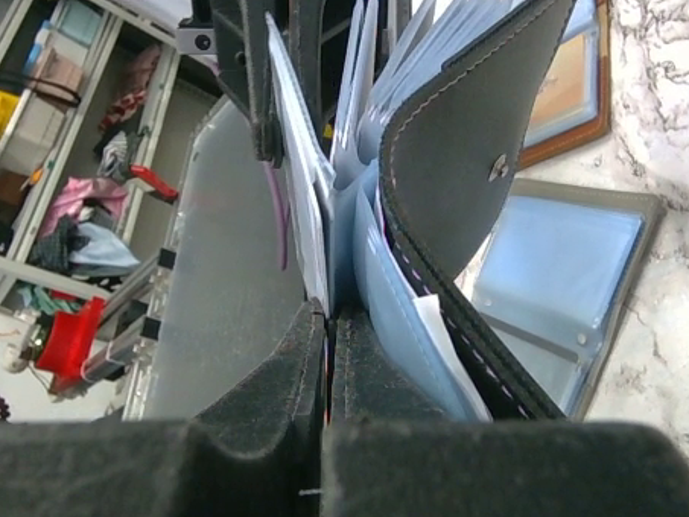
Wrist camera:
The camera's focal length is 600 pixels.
point x=123, y=87 distance from lens: 2.993 m.
camera range to point x=384, y=385: 0.092 m.
viewer distance to point x=603, y=20: 0.364 m.
point x=318, y=382 observed depth: 0.096 m.
deeper object, point x=96, y=272 vs point x=519, y=406: Point x=96, y=272.
depth to point x=101, y=400: 1.179 m.
point x=96, y=272 / point x=603, y=20 distance: 2.055 m.
point-to-point distance point x=123, y=87–point x=384, y=385: 3.231 m.
